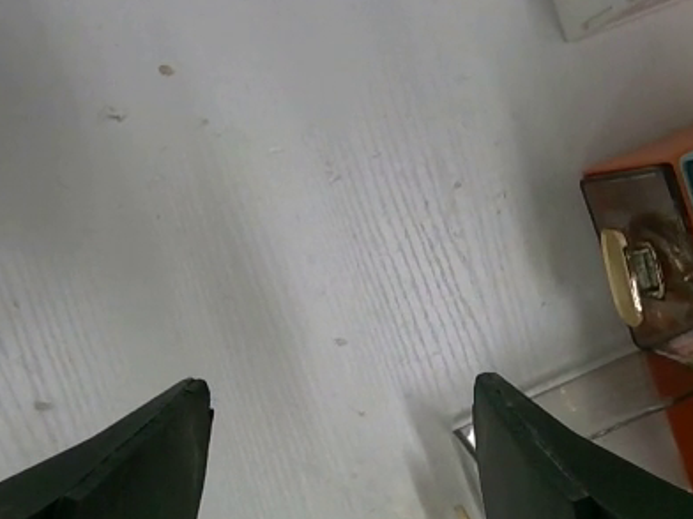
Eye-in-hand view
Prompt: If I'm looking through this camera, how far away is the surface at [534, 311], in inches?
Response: I'd estimate 11.9 in.

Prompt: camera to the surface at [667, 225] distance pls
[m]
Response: It's roughly 0.241 m from the lens.

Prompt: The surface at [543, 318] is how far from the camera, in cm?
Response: It's about 30.2 cm away.

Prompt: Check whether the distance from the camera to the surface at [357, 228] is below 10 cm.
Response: No.

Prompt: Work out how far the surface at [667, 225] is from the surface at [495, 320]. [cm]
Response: About 8.5 cm apart.

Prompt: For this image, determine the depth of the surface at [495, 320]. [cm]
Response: The camera is 30.0 cm from the surface at [495, 320].

